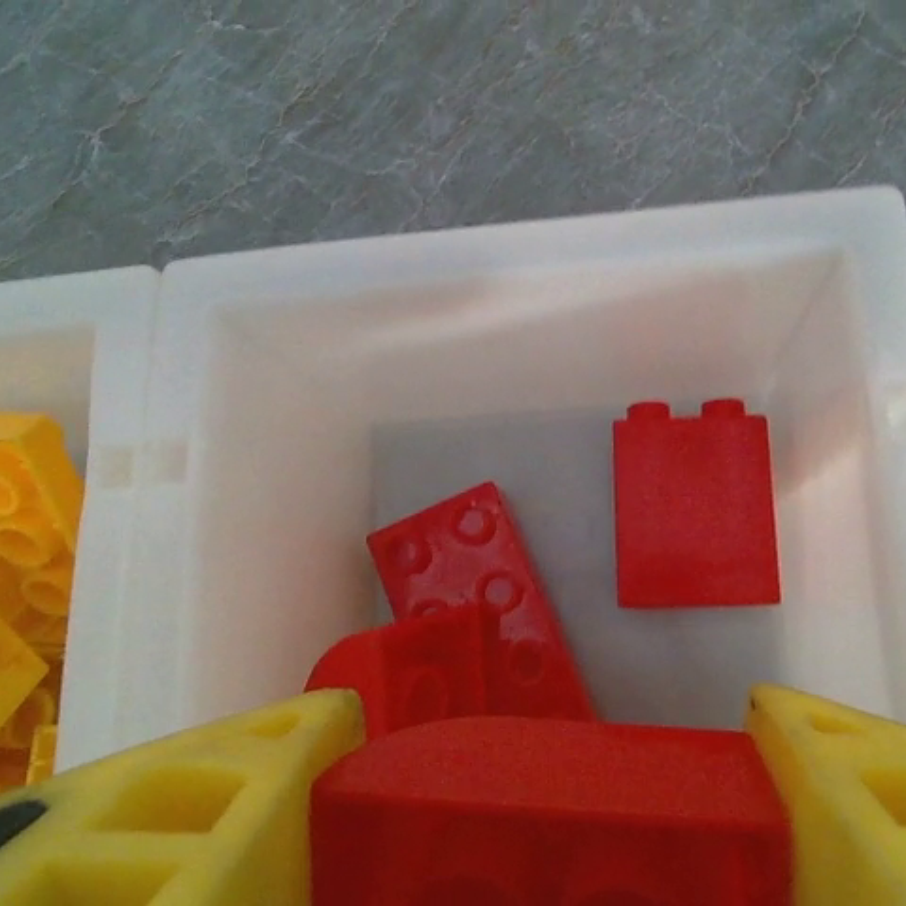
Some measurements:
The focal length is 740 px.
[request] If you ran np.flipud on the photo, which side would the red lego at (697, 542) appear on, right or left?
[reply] Right.
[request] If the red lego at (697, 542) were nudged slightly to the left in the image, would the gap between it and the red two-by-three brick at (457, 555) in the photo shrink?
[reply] Yes.
